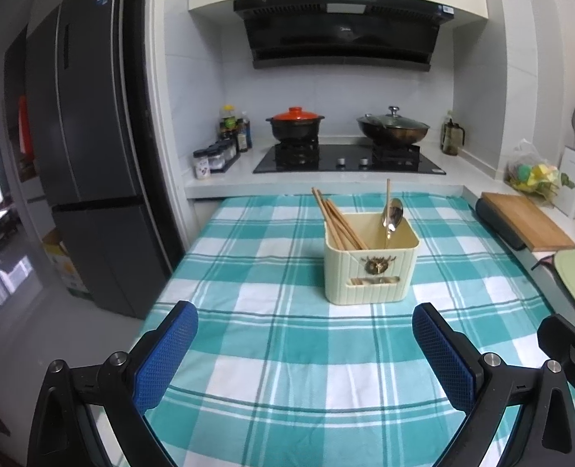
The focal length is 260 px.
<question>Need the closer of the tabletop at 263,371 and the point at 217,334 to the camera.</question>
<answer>the tabletop at 263,371</answer>
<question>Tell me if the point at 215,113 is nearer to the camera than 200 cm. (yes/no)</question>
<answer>yes</answer>
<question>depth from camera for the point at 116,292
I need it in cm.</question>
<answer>Somewhere near 120.2 cm.</answer>
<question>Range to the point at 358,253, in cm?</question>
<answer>About 37.9 cm from the camera.</answer>
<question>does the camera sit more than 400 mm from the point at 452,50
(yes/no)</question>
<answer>yes</answer>
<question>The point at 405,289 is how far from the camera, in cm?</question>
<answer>Around 41.5 cm.</answer>
